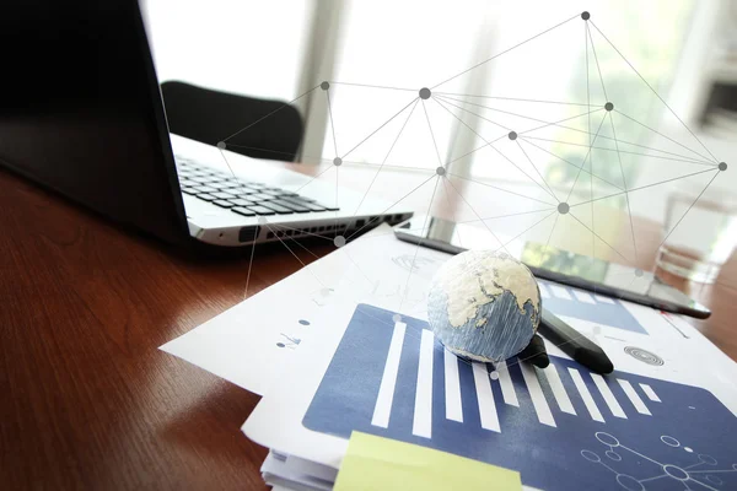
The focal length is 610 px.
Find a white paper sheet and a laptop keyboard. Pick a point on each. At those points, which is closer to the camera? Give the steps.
White paper sheet: at (301, 306), depth ≈ 33.9 cm
Laptop keyboard: at (242, 193), depth ≈ 45.8 cm
Depths: 33.9 < 45.8
Answer: white paper sheet
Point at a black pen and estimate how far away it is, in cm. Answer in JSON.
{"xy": [574, 344], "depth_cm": 33.0}
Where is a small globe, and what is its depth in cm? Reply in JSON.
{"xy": [484, 306], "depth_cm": 28.8}
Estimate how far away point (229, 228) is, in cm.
37.9
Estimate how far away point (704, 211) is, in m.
0.563
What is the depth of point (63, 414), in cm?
23.9
